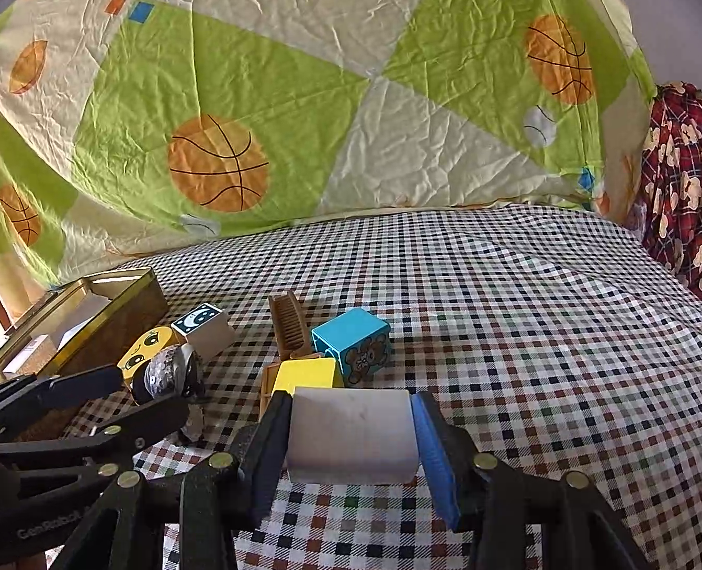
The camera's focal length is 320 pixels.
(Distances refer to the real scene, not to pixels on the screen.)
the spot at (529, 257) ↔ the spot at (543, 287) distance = 54 mm
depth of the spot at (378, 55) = 349 mm
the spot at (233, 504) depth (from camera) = 60 mm
